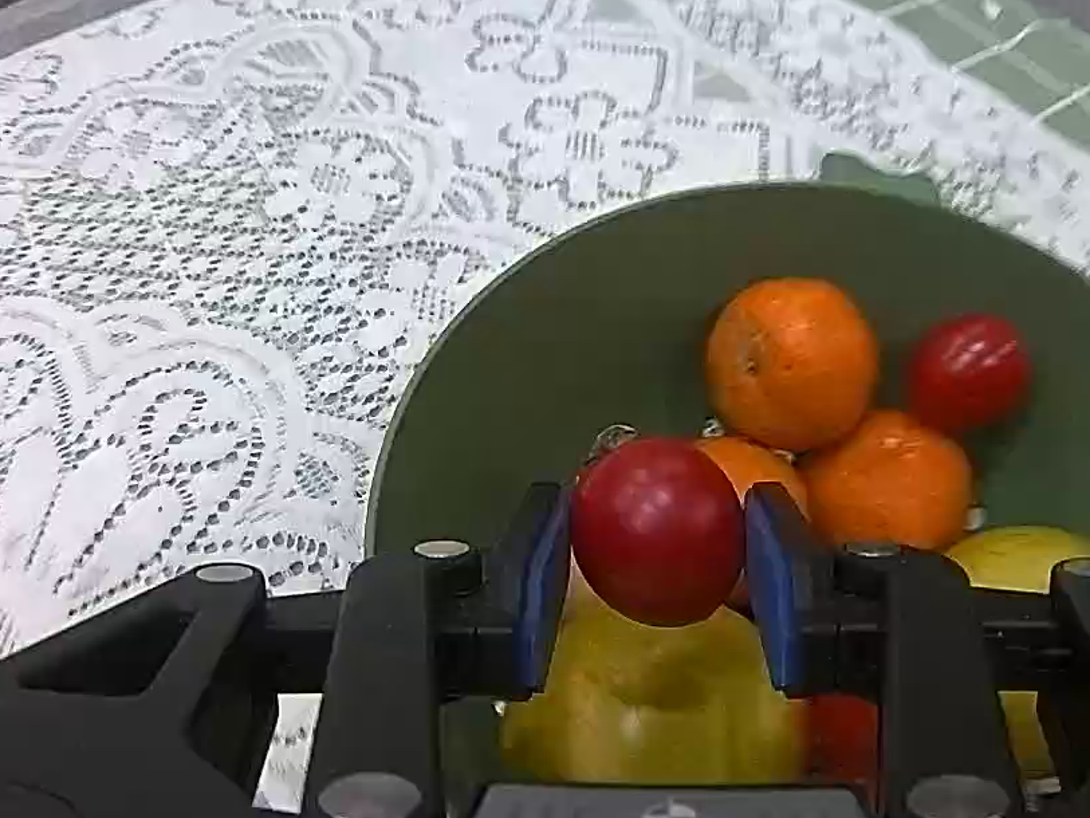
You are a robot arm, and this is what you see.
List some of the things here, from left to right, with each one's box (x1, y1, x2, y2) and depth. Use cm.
yellow fruit: [501, 598, 807, 786]; 17.5 cm
orange fruit: [694, 436, 810, 518]; 23.7 cm
orange fruit: [705, 278, 878, 453]; 23.5 cm
orange fruit: [800, 410, 973, 550]; 24.0 cm

